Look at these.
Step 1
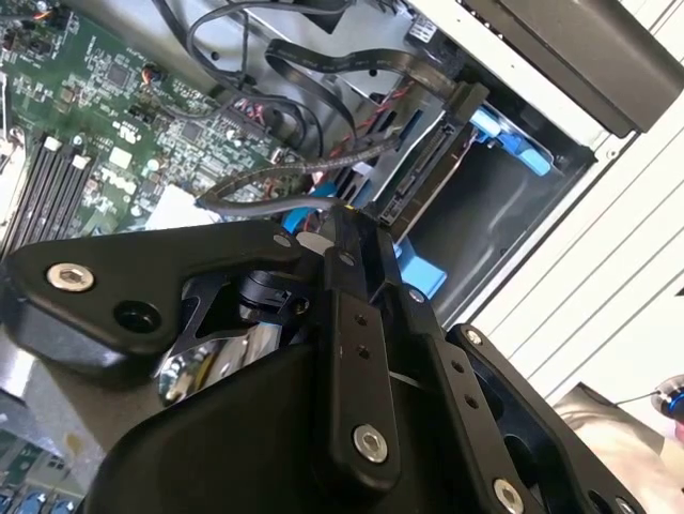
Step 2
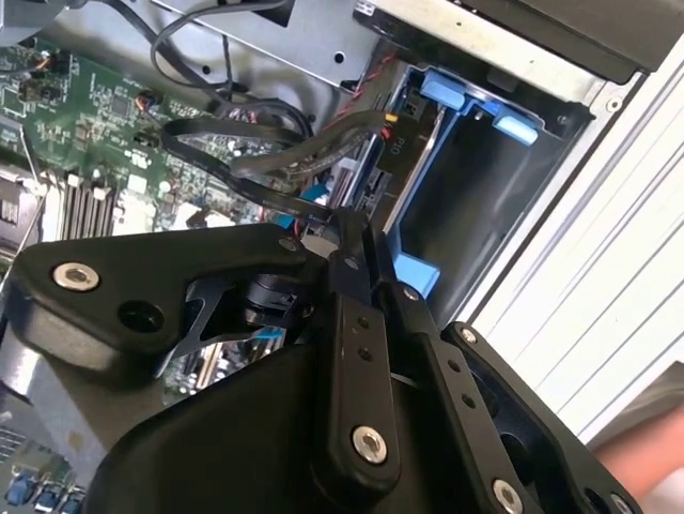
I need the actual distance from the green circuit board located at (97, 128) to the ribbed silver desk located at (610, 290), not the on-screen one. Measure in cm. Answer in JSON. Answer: {"value_cm": 43.5}
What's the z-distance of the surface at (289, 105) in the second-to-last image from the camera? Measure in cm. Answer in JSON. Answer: {"value_cm": 31.5}
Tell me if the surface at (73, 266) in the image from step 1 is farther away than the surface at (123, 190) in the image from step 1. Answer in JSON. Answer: {"value": false}
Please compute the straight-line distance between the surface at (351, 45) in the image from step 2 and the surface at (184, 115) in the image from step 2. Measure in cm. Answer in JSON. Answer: {"value_cm": 15.4}
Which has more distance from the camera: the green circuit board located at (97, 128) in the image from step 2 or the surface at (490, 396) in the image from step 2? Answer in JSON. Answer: {"value": "green circuit board located at (97, 128) in the image from step 2"}
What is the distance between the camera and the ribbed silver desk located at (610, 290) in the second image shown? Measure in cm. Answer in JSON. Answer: {"value_cm": 36.3}
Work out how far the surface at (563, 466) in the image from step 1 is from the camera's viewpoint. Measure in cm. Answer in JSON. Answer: {"value_cm": 8.1}
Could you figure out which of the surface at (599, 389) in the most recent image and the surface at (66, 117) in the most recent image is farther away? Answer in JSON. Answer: {"value": "surface at (599, 389) in the most recent image"}
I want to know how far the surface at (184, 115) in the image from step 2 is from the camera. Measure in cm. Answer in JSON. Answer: {"value_cm": 30.5}
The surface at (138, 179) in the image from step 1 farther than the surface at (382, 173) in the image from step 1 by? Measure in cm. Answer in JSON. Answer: {"value_cm": 10.7}
